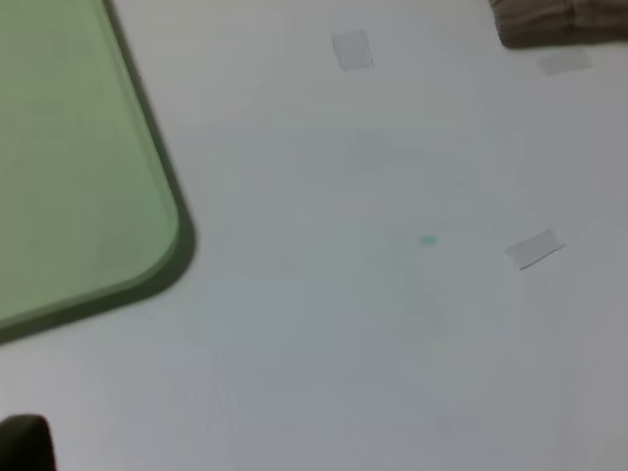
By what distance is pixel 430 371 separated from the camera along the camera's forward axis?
14.64 inches

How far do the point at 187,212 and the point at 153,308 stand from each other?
0.180 ft

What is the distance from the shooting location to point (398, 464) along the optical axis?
34.9 centimetres

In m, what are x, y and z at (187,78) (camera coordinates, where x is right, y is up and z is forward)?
(-0.069, 0.087, 0.470)

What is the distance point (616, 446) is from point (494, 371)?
0.06 meters

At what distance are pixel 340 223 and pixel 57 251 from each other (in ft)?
0.45

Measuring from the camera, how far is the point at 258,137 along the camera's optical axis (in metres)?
0.45

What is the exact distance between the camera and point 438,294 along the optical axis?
394mm

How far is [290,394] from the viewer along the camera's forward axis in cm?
36.7

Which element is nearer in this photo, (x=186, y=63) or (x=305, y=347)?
(x=305, y=347)

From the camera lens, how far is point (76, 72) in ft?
1.54

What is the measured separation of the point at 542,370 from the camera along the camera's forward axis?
1.221 ft

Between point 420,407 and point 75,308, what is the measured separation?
16.3 centimetres

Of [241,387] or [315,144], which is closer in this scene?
[241,387]

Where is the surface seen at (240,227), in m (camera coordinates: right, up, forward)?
(-0.036, 0.004, 0.415)

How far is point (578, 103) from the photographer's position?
459mm

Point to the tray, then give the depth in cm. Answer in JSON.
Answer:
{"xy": [3, 130], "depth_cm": 44.6}
